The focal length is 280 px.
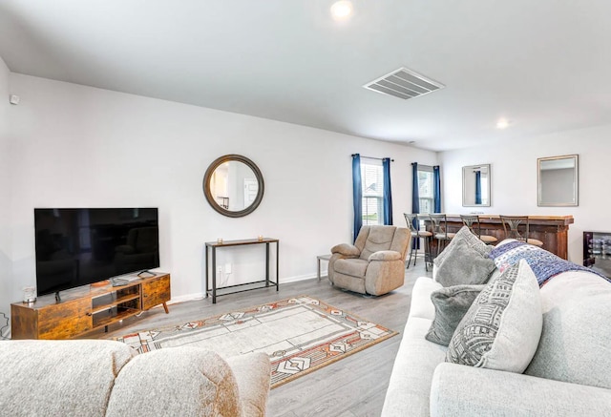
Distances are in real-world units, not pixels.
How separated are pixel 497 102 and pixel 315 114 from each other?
2412 millimetres

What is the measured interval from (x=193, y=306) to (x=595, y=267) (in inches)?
250

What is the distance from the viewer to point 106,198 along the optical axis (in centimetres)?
322

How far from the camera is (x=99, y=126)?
10.5ft

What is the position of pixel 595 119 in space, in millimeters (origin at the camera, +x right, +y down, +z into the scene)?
(4588, -1406, 4445)

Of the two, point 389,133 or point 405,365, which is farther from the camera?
point 389,133

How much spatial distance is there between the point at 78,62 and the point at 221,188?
1.96 metres

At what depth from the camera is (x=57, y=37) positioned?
2.24 m

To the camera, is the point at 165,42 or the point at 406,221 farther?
the point at 406,221

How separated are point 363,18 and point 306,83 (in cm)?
114

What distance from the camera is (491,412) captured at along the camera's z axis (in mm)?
799

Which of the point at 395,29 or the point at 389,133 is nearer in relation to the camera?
the point at 395,29

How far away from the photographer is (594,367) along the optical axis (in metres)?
0.85

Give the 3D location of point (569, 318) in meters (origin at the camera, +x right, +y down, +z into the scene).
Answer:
(0.91, 0.38, 0.97)

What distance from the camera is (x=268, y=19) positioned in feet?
6.78

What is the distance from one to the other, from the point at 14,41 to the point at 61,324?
2.32m

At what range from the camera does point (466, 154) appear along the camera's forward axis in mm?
6609

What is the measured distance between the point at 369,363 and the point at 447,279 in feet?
2.94

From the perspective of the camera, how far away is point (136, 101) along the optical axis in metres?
3.39

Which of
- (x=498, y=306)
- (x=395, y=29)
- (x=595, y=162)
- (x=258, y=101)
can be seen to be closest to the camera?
(x=498, y=306)

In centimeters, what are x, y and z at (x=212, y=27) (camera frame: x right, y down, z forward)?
(-71, -139, 215)

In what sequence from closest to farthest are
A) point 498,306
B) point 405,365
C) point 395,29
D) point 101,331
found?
point 498,306, point 405,365, point 395,29, point 101,331

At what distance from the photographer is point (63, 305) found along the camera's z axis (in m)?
2.26
